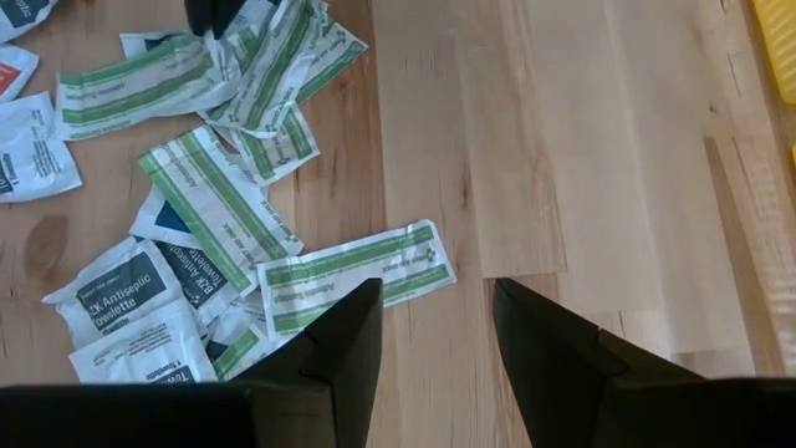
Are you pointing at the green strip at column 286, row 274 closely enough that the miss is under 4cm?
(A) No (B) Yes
A
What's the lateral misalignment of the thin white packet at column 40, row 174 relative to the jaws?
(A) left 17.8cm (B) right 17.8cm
A
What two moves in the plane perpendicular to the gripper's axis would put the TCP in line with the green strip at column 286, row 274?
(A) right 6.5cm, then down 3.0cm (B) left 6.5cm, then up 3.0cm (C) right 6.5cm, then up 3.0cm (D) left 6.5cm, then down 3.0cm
D
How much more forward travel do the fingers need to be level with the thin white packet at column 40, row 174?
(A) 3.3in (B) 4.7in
A
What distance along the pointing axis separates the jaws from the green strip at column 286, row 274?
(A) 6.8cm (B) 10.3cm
A
